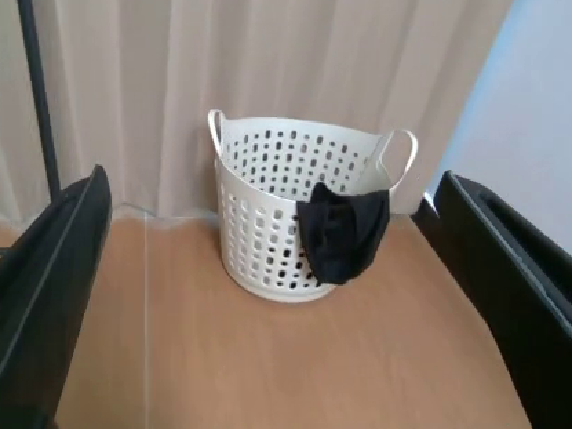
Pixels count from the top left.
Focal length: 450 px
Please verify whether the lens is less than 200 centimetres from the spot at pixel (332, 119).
yes

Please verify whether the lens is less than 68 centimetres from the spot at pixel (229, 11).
no

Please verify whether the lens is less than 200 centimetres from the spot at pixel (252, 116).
yes

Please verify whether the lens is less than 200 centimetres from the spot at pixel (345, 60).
yes

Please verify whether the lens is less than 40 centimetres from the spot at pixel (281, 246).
no

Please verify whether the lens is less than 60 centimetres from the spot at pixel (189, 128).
no

